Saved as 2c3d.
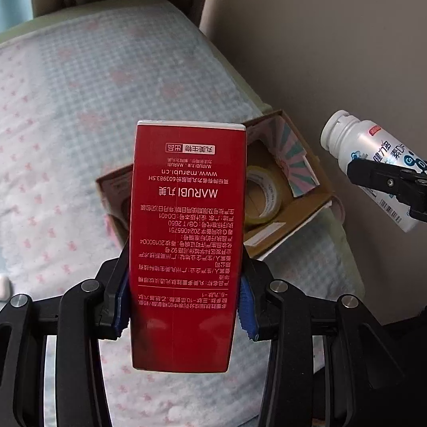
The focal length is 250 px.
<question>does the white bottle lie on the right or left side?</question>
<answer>right</answer>
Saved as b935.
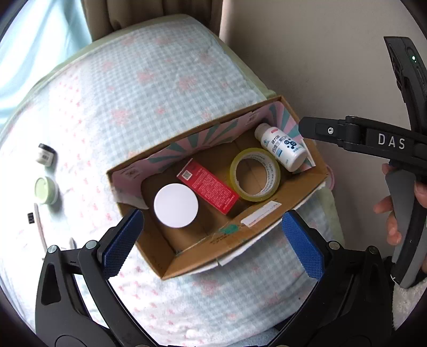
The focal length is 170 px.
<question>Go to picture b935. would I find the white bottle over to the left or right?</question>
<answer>right</answer>
